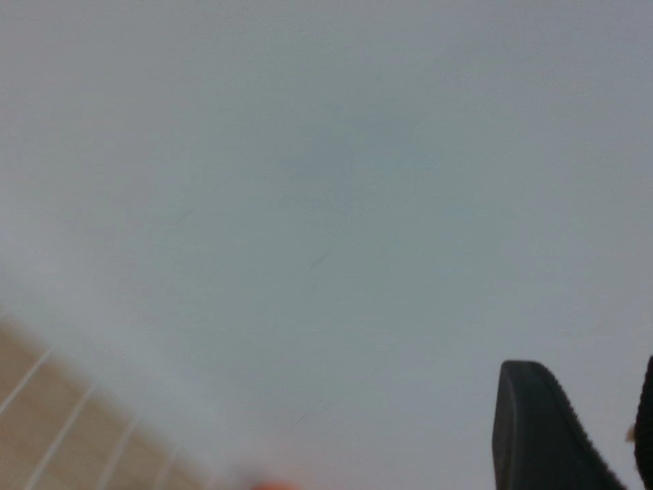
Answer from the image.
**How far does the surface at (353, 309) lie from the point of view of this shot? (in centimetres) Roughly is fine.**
56 centimetres

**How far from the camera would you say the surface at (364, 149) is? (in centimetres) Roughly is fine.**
49 centimetres

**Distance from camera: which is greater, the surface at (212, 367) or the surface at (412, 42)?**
the surface at (212, 367)

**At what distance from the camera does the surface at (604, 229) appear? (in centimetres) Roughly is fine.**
51 centimetres

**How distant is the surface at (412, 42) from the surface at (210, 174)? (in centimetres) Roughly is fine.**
19 centimetres

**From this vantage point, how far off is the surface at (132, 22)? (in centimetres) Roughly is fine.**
46 centimetres

